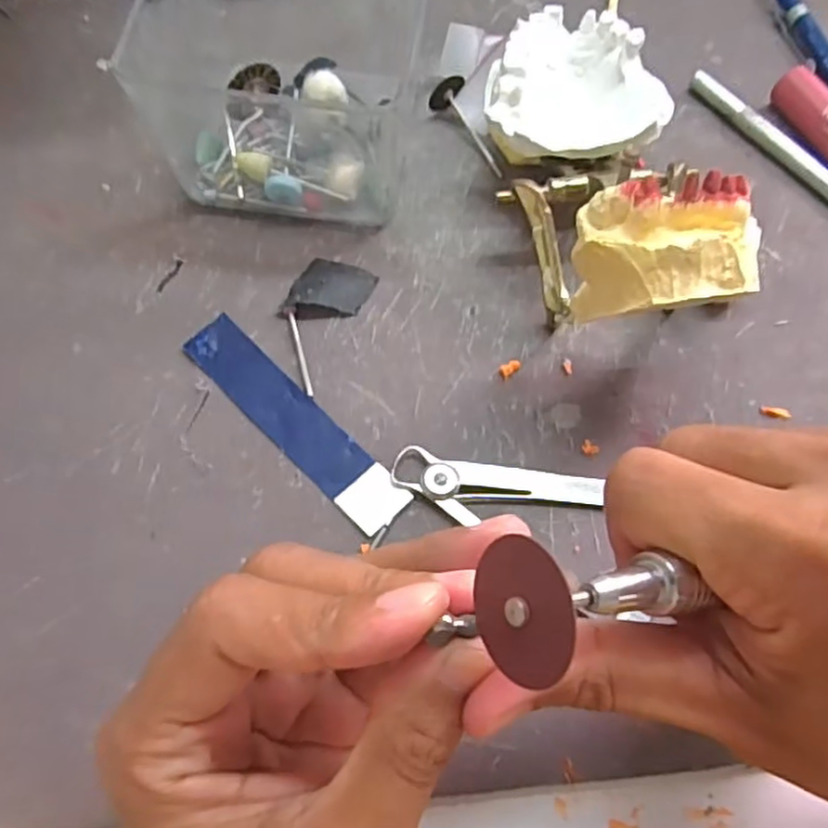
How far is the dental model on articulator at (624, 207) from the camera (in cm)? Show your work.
Endpoints: (559, 7), (655, 311)
True size ≈ 11.3 cm
Apparent size = √((655 − 559)² + (311 − 7)²) = 319 px
Focal length ≈ 680 px
Depth = focal length × true size ÷ apparent size = 680 × 11.3 ÷ 319 = 24.1 cm
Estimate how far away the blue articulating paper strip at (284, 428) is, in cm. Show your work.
Endpoints: (201, 329), (394, 521)
True size ≈ 9.8 cm
Apparent size = √((394 − 201)² + (521 − 329)²) = 272 px
Depth = focal length × true size ÷ apparent size = 680 × 9.8 ÷ 272 = 24.5 cm
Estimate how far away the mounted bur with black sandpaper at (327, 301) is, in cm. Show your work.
Endpoints: (369, 272), (301, 388)
True size ≈ 5.1 cm
Apparent size = √((369 − 301)² + (388 − 272)²) = 134 px
Depth = focal length × true size ÷ apparent size = 680 × 5.1 ÷ 134 = 25.9 cm
